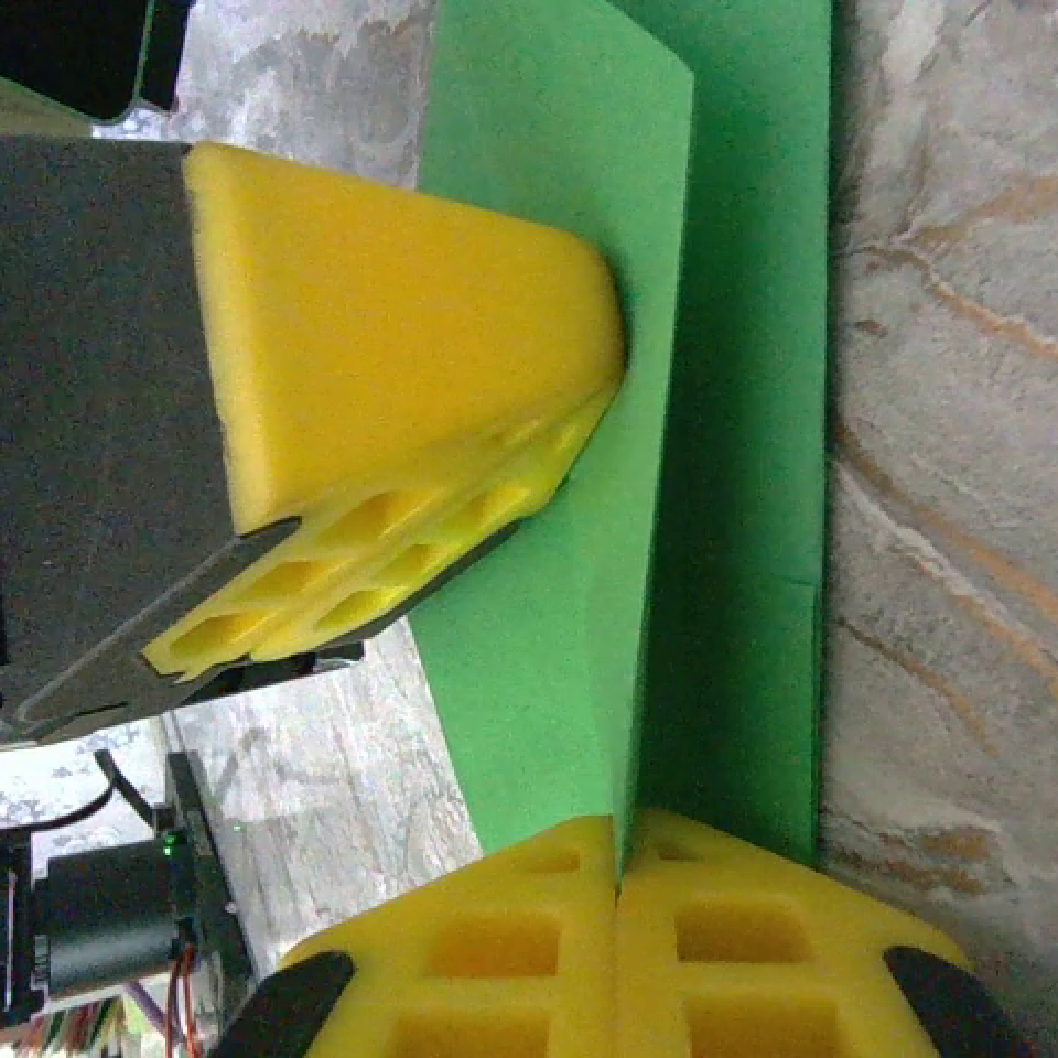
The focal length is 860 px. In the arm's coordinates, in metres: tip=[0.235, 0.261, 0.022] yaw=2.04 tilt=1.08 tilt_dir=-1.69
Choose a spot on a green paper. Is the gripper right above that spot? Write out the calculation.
Green paper: pixel (558, 109)
Where the gripper would land: (699, 838)
Gap right in the picture ≈ -0.006 m
Gap up in the picture ≈ 0.087 m
Picture right, in the arm's axes = (cos(yaw), sin(yaw)) = (cos(2.04), sin(2.04)) = (-0.452, 0.892)
Picture up, in the arm's axes = (-sin(yaw), cos(yaw)) = (-0.892, -0.452)
Move = gap right · picture right + gap up · picture up = -0.006 · (-0.452, 0.892) + 0.087 · (-0.892, -0.452) = (-0.075, -0.045) m
Goal = tip + move = (0.235, 0.261) + (-0.075, -0.045) = (0.160, 0.216) m
Length of the move = √((-0.075)² + (-0.045)²) = 0.087 m
Lined up (within 0.02 m)? 0.087 ≥ 0.02, so no
